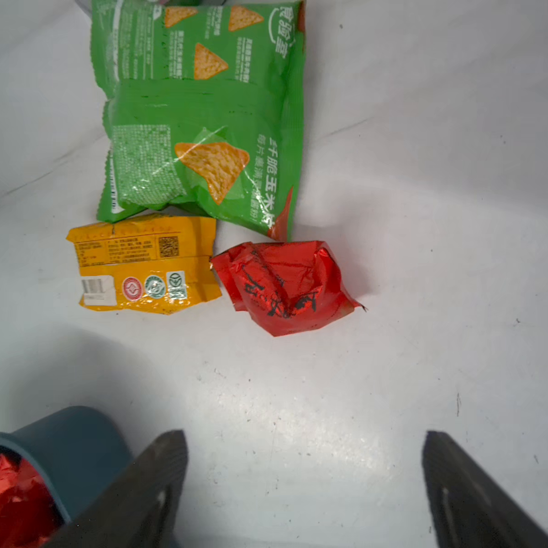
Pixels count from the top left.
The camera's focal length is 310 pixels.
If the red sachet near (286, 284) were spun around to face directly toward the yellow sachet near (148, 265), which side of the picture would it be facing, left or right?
Left
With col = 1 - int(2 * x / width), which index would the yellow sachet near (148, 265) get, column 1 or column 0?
Column 1
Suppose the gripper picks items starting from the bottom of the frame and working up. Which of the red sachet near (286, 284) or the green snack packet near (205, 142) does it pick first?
The red sachet
